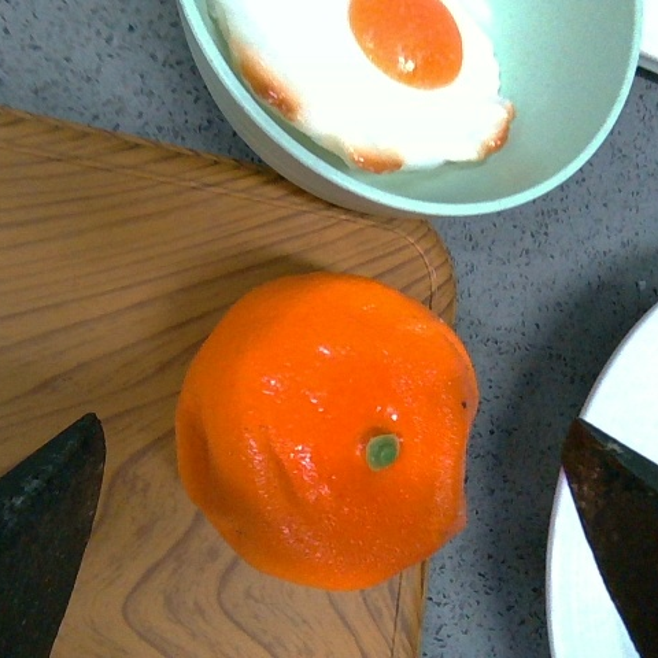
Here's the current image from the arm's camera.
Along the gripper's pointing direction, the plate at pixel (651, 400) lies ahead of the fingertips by 7.1 cm.
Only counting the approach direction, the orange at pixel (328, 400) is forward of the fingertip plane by 0.8 cm.
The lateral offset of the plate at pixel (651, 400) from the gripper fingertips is 11.8 cm right.
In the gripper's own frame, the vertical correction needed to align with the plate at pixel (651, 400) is 4.5 cm down.
